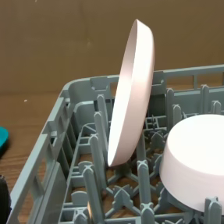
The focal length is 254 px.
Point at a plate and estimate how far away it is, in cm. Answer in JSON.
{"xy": [133, 90], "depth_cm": 24.1}
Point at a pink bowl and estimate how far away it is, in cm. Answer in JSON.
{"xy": [215, 161], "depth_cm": 24.0}
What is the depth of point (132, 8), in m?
0.555
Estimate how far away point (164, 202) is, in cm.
28.9
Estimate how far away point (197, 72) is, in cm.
42.1
